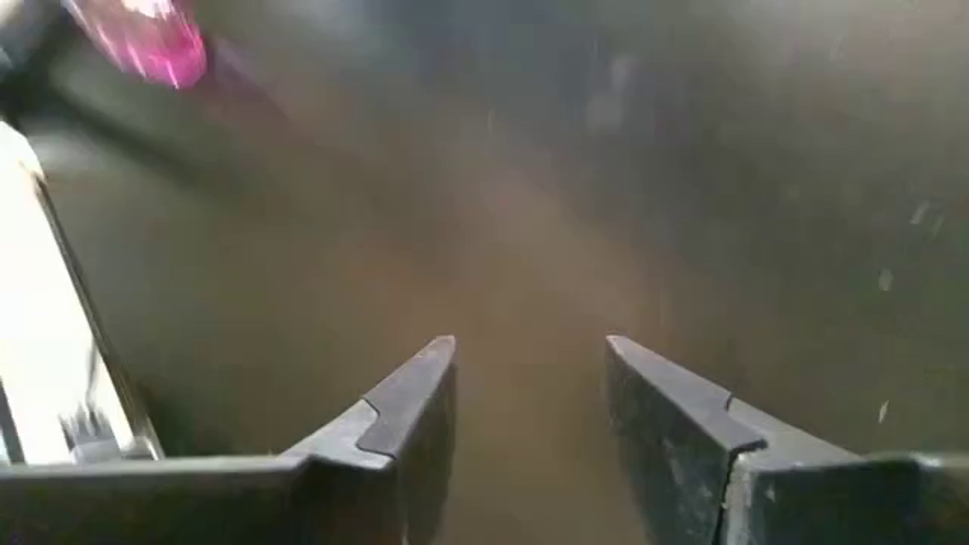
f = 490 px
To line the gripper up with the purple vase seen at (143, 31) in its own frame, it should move 255 mm left and 95 mm up.
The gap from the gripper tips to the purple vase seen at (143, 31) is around 391 mm.
